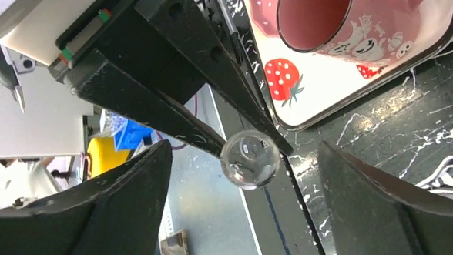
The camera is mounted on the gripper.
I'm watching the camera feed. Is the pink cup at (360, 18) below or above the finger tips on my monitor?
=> In the photo, the pink cup at (360, 18) is above the finger tips.
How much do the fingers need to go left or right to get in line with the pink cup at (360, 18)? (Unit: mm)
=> That's 92 mm to the right.
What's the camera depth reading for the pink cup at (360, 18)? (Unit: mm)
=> That's 238 mm.
